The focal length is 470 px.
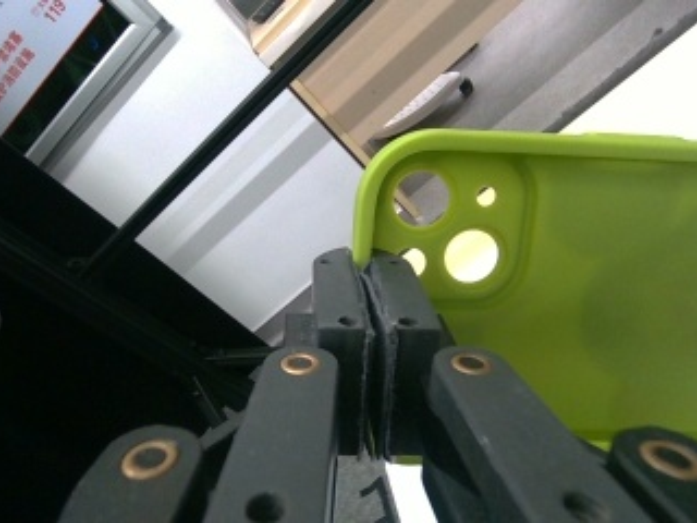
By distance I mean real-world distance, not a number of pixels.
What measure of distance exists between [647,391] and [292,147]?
1311 millimetres

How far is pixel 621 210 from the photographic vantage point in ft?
0.32

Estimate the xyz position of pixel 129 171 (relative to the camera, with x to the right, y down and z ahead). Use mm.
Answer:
(-613, -253, 1274)

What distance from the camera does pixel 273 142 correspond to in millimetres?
1331

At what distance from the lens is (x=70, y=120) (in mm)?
1162

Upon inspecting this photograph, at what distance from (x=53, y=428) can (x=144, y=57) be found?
0.93 meters

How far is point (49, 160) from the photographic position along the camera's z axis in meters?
1.20

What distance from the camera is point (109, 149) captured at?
1.23 m

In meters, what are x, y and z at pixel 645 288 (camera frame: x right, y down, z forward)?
(0.061, 0.006, 0.101)

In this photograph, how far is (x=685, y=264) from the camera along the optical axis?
0.10 m

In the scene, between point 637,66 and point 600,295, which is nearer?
point 600,295

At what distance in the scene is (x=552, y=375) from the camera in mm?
105

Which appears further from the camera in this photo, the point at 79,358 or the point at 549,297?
the point at 79,358

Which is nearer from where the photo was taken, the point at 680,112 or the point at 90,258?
the point at 680,112

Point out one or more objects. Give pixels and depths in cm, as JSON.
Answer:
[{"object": "case", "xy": [610, 295], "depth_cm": 10.1}]

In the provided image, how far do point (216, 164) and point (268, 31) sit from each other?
382mm

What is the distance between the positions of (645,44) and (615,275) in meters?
1.62

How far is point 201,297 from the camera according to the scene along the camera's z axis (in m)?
1.25
